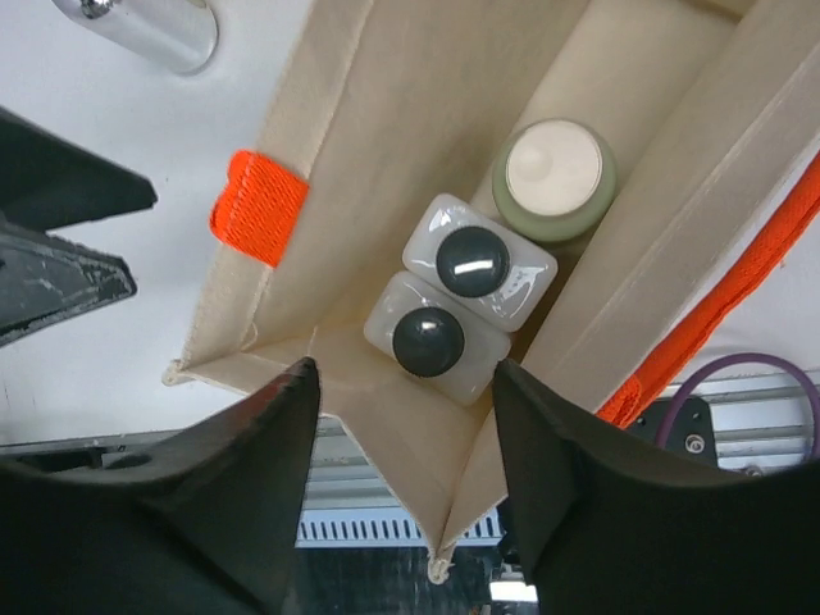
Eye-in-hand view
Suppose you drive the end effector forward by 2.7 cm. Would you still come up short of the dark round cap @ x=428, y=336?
yep
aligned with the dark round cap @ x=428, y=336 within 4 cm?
nope
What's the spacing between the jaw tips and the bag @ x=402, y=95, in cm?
14.0 cm
